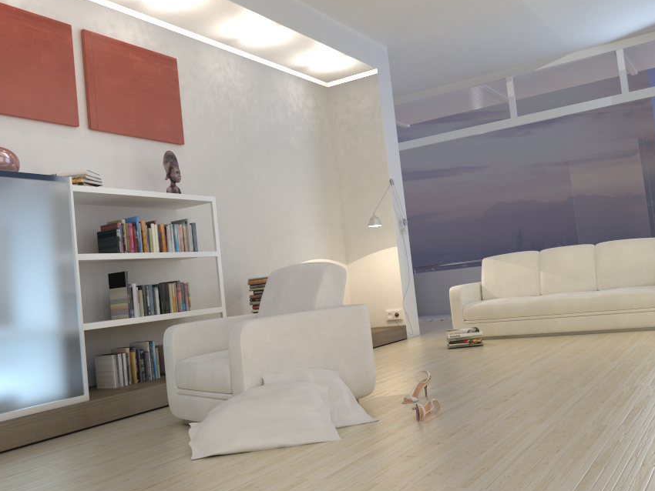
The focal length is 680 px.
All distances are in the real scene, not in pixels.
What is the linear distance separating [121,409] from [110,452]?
3.27 feet

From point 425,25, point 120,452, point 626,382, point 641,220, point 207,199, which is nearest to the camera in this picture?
point 120,452

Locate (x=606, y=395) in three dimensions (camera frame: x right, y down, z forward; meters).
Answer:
(1.42, 0.76, 3.44)

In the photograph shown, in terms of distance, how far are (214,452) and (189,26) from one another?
177 inches

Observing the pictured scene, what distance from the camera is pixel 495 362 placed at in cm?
514

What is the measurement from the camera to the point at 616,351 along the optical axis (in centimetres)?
498

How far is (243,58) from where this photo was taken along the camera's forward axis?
23.4 ft

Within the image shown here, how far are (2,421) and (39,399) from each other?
0.79ft

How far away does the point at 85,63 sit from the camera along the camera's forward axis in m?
5.36

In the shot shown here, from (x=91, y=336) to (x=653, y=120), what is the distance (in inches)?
295

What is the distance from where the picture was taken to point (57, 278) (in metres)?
4.18

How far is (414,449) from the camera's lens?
2.79 m

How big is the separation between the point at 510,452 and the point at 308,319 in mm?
1384

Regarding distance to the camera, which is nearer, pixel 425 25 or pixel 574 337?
pixel 574 337

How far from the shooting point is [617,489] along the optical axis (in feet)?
6.68

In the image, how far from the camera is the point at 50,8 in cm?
518

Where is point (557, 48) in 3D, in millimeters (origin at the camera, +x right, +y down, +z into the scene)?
(3124, -2674, 9141)

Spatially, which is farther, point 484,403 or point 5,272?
point 5,272

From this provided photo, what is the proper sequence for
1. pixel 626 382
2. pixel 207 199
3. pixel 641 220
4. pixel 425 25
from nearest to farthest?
pixel 626 382
pixel 207 199
pixel 425 25
pixel 641 220

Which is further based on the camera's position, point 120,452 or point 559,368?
point 559,368

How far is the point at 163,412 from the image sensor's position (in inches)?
177

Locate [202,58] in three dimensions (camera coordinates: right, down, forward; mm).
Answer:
(-1200, -1800, 6575)

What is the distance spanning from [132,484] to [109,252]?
252 cm
